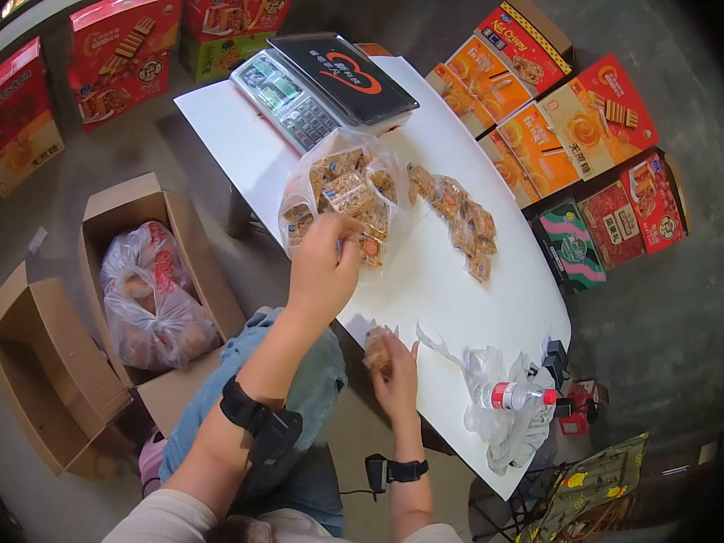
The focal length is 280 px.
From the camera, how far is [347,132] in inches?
17.48

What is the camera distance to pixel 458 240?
2.164ft

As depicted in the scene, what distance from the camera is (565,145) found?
87.3cm

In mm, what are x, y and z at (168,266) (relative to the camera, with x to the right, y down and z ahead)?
(-467, -9, 557)

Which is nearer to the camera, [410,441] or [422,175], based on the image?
[410,441]

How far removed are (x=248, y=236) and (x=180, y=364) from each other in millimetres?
475

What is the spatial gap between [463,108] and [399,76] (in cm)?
38.9

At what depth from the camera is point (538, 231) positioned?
48.54 inches

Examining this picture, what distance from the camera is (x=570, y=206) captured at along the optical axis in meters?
1.038

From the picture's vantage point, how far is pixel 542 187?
1077 millimetres

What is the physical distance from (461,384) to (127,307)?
2.394 ft

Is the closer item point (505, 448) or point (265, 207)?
point (265, 207)

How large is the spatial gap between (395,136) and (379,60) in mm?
558

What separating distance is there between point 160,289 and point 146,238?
149mm

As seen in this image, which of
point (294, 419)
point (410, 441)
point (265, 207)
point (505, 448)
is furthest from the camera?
point (505, 448)

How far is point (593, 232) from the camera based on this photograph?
1035mm

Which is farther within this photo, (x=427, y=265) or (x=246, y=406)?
(x=427, y=265)

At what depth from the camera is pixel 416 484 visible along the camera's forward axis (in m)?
0.339

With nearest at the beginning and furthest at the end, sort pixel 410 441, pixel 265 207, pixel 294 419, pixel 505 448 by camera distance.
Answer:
pixel 294 419 → pixel 410 441 → pixel 265 207 → pixel 505 448

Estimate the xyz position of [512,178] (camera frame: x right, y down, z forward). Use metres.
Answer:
(0.736, -0.444, 1.156)

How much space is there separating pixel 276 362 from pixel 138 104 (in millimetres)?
1257

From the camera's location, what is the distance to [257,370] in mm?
244

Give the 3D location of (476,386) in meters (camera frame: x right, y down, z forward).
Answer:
(0.278, 0.276, 0.590)
